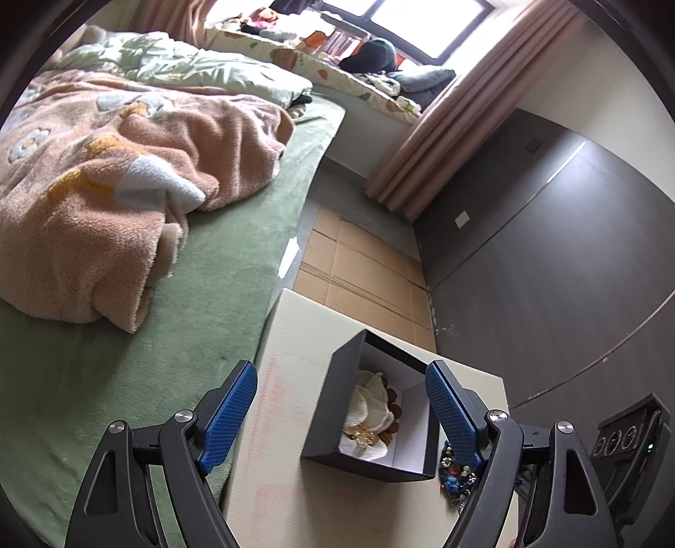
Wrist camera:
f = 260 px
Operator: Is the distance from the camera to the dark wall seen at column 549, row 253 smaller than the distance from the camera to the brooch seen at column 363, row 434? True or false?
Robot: false
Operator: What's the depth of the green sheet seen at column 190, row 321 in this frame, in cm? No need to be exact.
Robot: approximately 20 cm
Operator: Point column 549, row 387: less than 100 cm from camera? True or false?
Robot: true
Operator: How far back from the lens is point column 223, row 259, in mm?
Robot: approximately 259 mm
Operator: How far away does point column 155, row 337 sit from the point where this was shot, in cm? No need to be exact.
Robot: approximately 17 cm
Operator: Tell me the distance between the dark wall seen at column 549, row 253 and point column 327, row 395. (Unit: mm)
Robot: approximately 948 mm
